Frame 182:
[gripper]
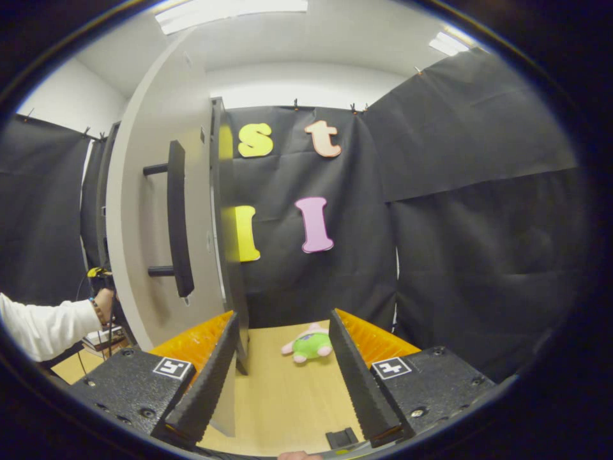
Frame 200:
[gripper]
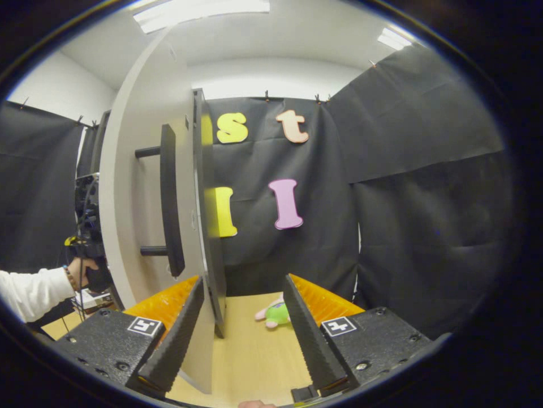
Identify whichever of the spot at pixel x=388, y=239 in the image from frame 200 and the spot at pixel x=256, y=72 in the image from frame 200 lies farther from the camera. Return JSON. {"answer": "spot at pixel x=256, y=72 in the image from frame 200"}
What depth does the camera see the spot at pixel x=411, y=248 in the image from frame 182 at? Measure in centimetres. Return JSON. {"answer_cm": 100.5}
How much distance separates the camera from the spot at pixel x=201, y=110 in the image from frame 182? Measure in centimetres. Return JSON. {"answer_cm": 35.2}
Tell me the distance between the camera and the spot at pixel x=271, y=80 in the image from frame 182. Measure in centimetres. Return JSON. {"answer_cm": 114.9}
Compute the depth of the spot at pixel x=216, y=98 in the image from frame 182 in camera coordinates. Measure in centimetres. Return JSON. {"answer_cm": 47.3}
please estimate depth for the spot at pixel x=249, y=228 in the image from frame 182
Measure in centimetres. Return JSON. {"answer_cm": 105.4}
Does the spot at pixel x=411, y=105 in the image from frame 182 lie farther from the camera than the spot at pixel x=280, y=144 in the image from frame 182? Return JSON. {"answer": false}
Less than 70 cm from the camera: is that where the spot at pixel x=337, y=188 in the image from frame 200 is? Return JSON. {"answer": false}
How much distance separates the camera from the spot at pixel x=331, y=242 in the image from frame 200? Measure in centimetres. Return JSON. {"answer_cm": 110.5}
